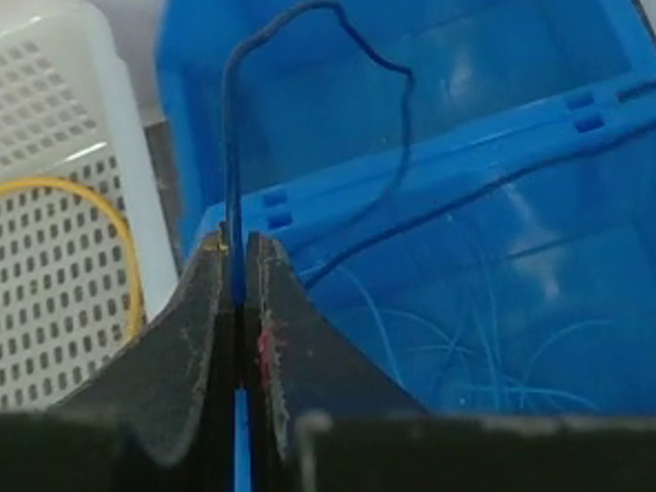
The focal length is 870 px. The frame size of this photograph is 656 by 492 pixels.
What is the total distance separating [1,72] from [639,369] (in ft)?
1.240

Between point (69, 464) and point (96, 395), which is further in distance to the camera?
point (96, 395)

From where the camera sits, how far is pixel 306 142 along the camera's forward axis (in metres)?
0.512

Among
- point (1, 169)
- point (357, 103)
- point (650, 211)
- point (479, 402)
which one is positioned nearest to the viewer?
point (650, 211)

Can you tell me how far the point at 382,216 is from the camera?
0.385 m

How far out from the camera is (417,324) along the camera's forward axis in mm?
461

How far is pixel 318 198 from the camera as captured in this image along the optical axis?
0.378 m

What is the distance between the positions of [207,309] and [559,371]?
356 mm

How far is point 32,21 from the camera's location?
467 mm

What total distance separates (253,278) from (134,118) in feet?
1.062

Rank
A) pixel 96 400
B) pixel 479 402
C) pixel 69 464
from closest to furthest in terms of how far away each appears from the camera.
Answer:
1. pixel 69 464
2. pixel 96 400
3. pixel 479 402

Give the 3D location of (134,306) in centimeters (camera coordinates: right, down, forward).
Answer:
(-11.1, 3.4, 49.4)

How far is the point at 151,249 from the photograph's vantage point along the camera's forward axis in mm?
397

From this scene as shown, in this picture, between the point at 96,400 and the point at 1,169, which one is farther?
the point at 1,169

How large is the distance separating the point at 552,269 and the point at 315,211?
144 mm

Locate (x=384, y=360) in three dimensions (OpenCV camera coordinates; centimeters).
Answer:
(2.8, 5.7, 46.0)

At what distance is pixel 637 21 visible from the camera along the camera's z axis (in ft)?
1.209

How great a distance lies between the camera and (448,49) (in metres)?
0.509

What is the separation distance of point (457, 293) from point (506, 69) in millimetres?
135

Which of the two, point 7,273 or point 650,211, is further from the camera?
point 7,273

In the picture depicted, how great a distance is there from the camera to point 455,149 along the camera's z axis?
0.370 meters

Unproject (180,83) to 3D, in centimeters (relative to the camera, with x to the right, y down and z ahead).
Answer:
(-8.5, -9.4, 48.7)

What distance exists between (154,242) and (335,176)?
3.55 inches
